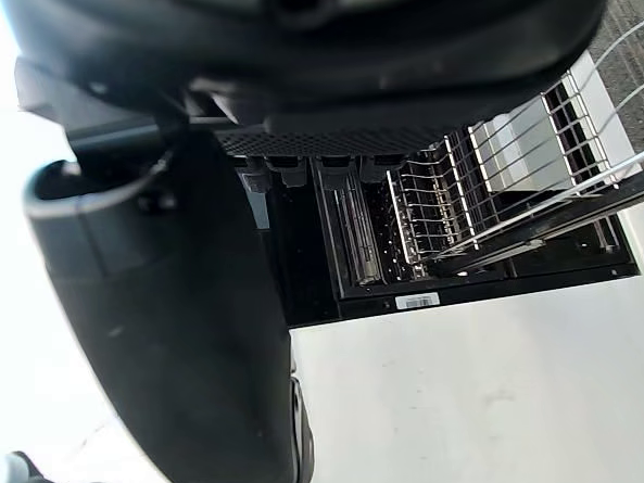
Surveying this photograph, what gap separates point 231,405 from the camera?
6.6cm

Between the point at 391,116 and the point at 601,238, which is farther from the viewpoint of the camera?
the point at 601,238

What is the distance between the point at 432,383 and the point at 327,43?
0.377 meters

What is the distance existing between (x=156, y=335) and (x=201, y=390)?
1.5 centimetres

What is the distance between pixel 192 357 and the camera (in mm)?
59

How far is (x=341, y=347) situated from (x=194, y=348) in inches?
11.59

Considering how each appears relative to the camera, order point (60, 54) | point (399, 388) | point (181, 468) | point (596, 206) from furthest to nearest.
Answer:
point (399, 388)
point (596, 206)
point (181, 468)
point (60, 54)

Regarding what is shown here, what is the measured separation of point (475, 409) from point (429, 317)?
0.108 meters

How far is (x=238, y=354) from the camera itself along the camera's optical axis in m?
0.065

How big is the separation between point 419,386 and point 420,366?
0.83 inches

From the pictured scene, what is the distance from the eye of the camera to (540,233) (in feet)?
1.009

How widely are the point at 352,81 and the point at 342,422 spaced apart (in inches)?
12.95

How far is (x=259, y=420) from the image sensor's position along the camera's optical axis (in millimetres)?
70

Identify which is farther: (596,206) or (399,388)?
(399,388)

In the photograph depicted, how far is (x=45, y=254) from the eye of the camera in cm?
4.9

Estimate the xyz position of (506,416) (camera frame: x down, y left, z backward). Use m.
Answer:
(0.196, -0.207, -0.364)

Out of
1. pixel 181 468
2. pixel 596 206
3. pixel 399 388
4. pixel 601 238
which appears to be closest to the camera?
pixel 181 468

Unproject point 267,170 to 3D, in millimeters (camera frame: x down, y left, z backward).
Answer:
(-28, 22, -132)

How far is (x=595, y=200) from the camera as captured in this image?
259 mm

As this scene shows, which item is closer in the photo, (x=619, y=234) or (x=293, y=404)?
(x=293, y=404)

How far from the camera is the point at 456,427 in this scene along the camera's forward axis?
0.344m

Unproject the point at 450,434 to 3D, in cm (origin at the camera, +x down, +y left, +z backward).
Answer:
(20.3, -13.4, -33.9)

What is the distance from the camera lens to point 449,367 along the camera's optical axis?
0.365 m
